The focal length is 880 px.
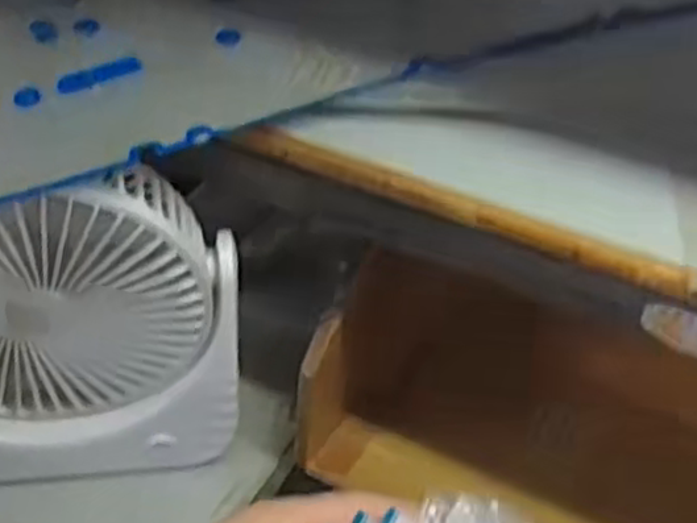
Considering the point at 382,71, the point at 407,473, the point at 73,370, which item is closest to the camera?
the point at 382,71

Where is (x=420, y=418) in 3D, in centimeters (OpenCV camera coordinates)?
(4.2, 9.0, 50.9)

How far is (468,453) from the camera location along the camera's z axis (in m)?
0.505

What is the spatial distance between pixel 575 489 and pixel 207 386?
0.694ft

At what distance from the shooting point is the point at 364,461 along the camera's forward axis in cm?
48.8

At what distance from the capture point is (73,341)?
1.400ft

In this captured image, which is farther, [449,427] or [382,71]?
[449,427]

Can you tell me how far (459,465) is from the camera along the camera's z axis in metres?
0.500

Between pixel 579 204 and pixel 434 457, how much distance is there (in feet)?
0.661

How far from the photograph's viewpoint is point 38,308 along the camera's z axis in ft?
1.326

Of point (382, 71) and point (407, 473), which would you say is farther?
point (407, 473)

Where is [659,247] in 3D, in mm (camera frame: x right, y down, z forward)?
(116, -5, 335)

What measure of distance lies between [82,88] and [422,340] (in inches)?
9.45

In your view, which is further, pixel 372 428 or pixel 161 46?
pixel 372 428

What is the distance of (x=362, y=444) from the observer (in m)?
0.495

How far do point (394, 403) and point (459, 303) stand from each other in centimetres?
7.0

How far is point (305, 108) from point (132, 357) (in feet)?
0.522

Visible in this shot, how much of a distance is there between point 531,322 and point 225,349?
184 mm

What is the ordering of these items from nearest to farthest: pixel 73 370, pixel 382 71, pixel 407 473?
pixel 382 71, pixel 73 370, pixel 407 473

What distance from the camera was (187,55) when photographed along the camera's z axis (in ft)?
1.314

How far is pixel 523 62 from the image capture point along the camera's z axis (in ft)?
1.355

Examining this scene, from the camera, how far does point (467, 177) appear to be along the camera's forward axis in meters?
0.363

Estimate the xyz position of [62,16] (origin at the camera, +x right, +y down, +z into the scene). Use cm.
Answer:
(-13.7, -11.8, 42.2)
